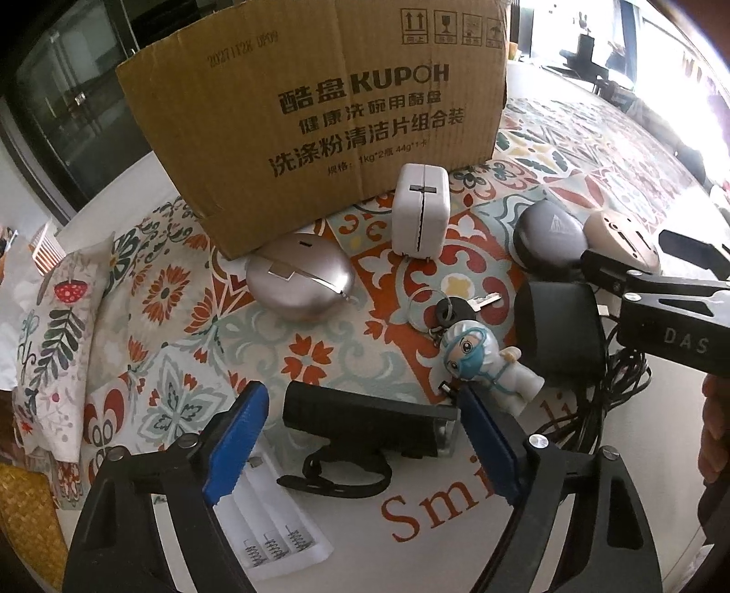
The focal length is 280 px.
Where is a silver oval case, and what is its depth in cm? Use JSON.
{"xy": [301, 285], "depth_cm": 13.4}
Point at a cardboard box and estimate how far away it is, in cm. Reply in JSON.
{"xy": [320, 114], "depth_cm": 12.0}
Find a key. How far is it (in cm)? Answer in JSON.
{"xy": [461, 310], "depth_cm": 14.1}
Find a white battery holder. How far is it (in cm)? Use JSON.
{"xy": [269, 525], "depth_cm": 9.9}
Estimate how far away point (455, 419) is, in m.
0.10
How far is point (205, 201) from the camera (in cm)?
12.8
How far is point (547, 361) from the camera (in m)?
0.10
